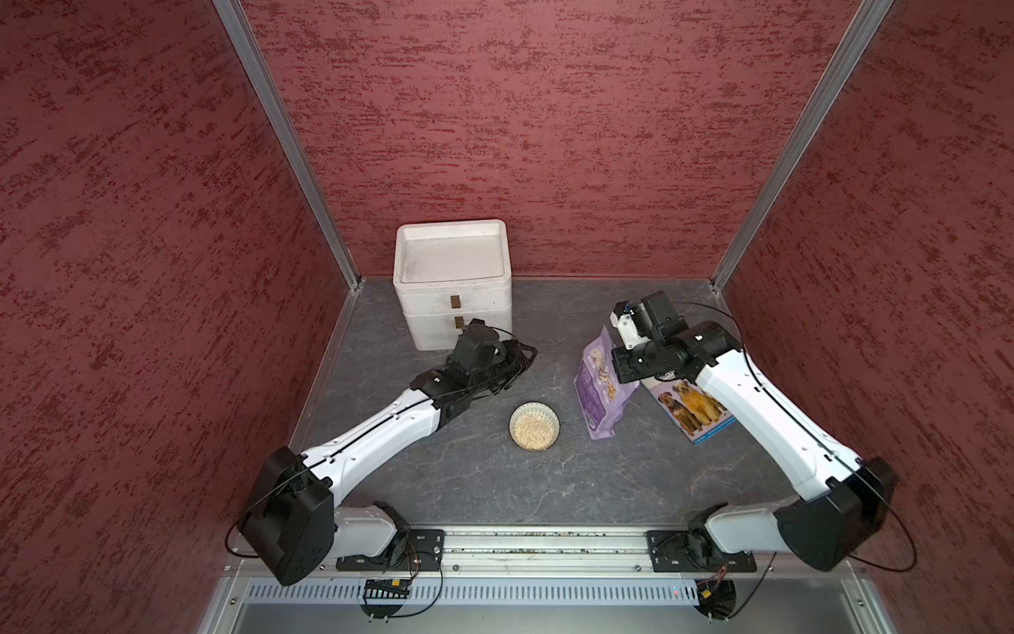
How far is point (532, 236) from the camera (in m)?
1.138
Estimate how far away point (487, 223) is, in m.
0.975
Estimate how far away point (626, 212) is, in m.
1.071
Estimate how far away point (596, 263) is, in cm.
122.9
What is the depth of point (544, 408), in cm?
89.3
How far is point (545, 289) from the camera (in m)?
1.216
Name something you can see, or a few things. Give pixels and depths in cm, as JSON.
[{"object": "green patterned breakfast bowl", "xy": [533, 426], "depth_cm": 86.6}]
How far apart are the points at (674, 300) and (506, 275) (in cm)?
58.6
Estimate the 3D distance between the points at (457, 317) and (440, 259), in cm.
14.9
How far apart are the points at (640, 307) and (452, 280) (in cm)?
44.9
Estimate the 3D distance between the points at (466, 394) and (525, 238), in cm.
65.4
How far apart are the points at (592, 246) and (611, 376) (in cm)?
49.1
